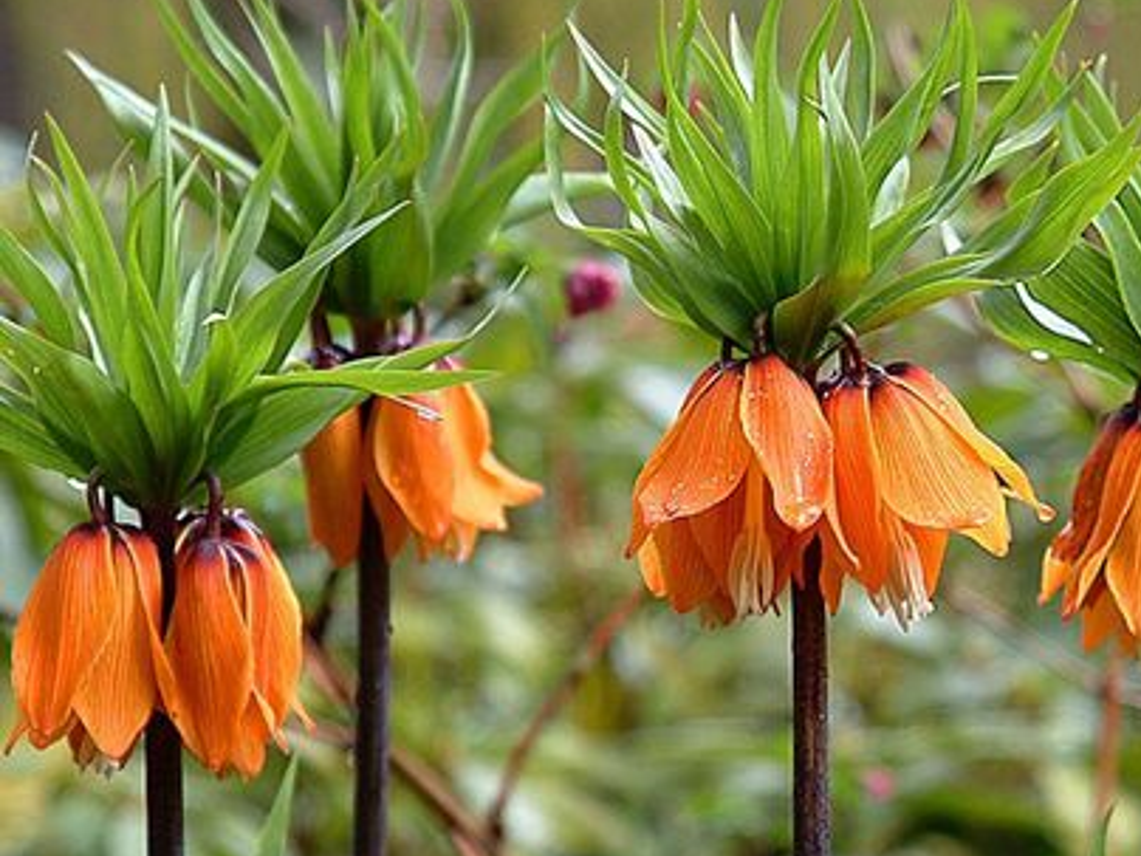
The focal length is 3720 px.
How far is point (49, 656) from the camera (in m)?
0.862
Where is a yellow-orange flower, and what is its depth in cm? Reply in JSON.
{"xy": [732, 490], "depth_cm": 84.2}
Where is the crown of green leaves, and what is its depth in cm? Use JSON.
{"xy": [828, 176], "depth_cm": 83.5}
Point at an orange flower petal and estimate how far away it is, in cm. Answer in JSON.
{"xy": [207, 656], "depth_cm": 86.1}
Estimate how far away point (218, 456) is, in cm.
86.3
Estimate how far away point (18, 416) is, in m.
0.853
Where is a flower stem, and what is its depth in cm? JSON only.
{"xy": [368, 786], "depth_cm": 100.2}
